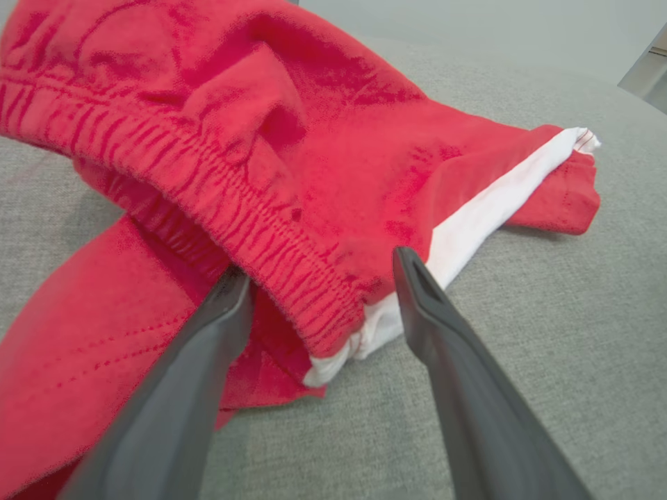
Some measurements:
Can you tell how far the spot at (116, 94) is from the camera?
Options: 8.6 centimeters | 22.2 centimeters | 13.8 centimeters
8.6 centimeters
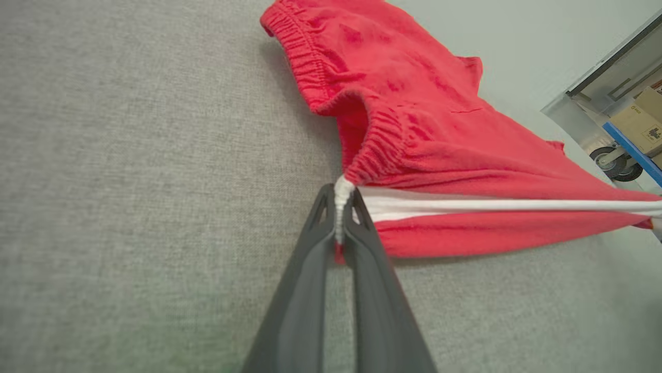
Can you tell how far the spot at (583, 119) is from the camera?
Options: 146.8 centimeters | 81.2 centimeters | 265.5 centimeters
265.5 centimeters
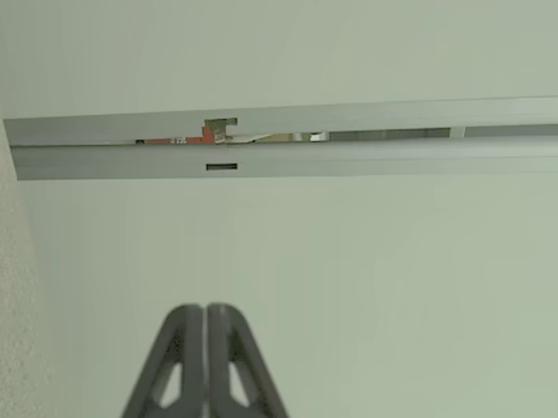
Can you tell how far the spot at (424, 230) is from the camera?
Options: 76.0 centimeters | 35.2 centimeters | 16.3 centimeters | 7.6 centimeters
76.0 centimeters
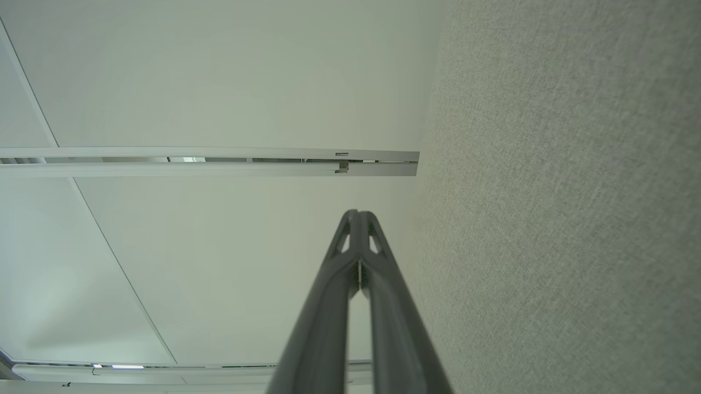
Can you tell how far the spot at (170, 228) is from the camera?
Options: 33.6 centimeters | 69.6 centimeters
69.6 centimeters
